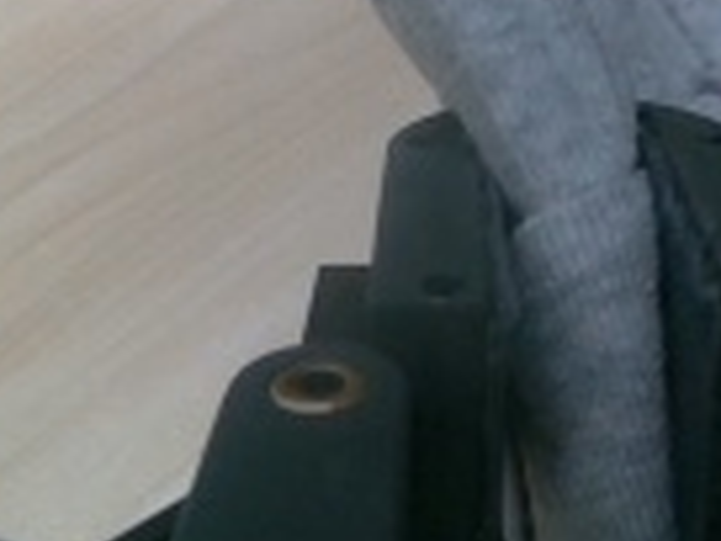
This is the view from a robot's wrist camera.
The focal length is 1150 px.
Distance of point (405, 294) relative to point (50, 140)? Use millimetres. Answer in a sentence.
The direct distance between point (50, 140) and point (405, 294) works out to 131 mm.
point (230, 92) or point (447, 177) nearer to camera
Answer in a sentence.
In this photo, of point (230, 92) and point (447, 177), the one closer to the camera is point (447, 177).
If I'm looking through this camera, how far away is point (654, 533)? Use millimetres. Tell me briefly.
The camera is separated from point (654, 533) by 89 mm.
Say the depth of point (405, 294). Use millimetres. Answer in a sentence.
The estimated depth of point (405, 294) from the camera is 81 mm.
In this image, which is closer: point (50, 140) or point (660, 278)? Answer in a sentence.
The nearer to the camera, of point (50, 140) and point (660, 278), is point (660, 278).
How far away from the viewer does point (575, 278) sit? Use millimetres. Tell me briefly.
In camera coordinates, point (575, 278) has a depth of 94 mm.
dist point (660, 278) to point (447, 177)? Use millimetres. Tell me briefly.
The straight-line distance between point (660, 278) and point (447, 177) is 20 mm.
